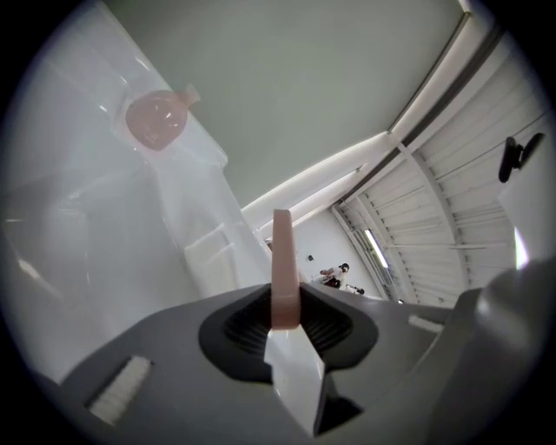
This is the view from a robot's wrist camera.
How much distance separates the camera from pixel (373, 237)?
[A] 507 centimetres
[B] 274 centimetres
[C] 148 centimetres
Answer: B
When you look at this picture and think about how far things are from the camera, which would you say is nearer, pixel (262, 258) or pixel (372, 199)?
[A] pixel (372, 199)
[B] pixel (262, 258)
Answer: B
how far away is pixel (400, 245) from the camera in this shot
[A] 117 centimetres
[B] 729 centimetres
[C] 397 centimetres
[D] 216 centimetres
Answer: D
At what distance from the camera does pixel (362, 250) appear?
[A] 77 centimetres
[B] 164 centimetres
[C] 37 centimetres
[D] 348 centimetres
Answer: D
Say whether pixel (235, 143) is located less than 80 centimetres from the camera that shot this.
[A] Yes
[B] No
Answer: A
What's the camera depth reading for pixel (397, 190)?
[A] 181 centimetres
[B] 109 centimetres
[C] 298 centimetres
[D] 492 centimetres
Answer: A
Measure how far pixel (372, 199) and pixel (362, 250) are from each other.
[A] 170 centimetres
[B] 50 centimetres
[C] 316 centimetres
[D] 92 centimetres
Answer: A
What is the distance between pixel (235, 143) and pixel (397, 190), measured point to point?
[A] 1085 centimetres
[B] 260 centimetres
[C] 531 centimetres
Answer: B
